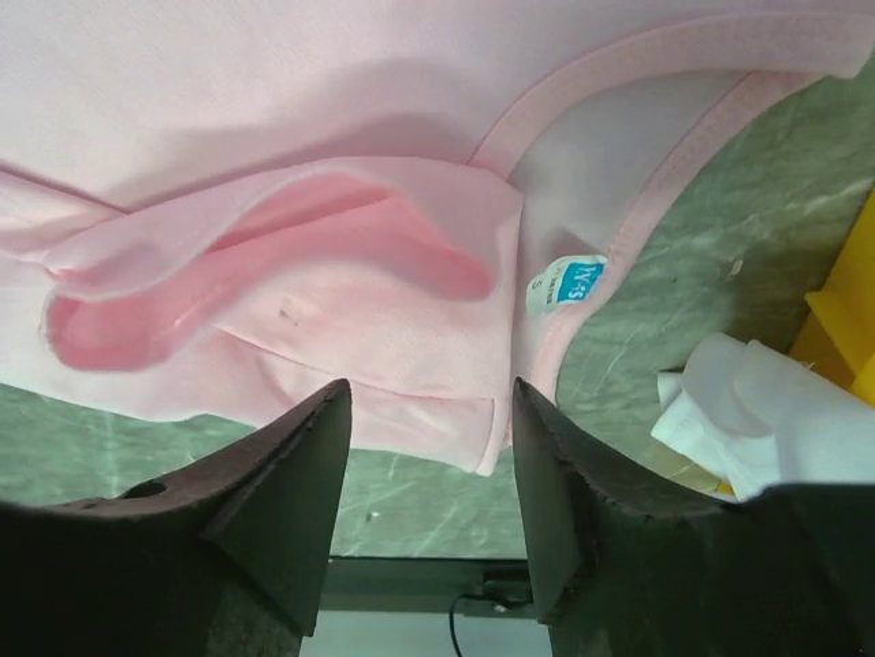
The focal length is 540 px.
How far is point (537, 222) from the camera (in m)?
0.18
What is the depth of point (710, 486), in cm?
31.1
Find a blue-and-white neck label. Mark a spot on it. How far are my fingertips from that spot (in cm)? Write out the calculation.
Where the fingertips would meet: at (429, 392), depth ≈ 14.9 cm
Blue-and-white neck label: at (568, 284), depth ≈ 19.2 cm
Ahead = object depth − fingertip depth = 19.2 − 14.9 = 4.3 cm
Right of the fingertips ≈ 4.8 cm
Down from the fingertips ≈ -3.3 cm
Total distance = √(ahead² + right² + down²) = √(4.3² + 4.8² + (-3.3)²) = 7.2 cm
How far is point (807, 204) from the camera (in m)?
0.17
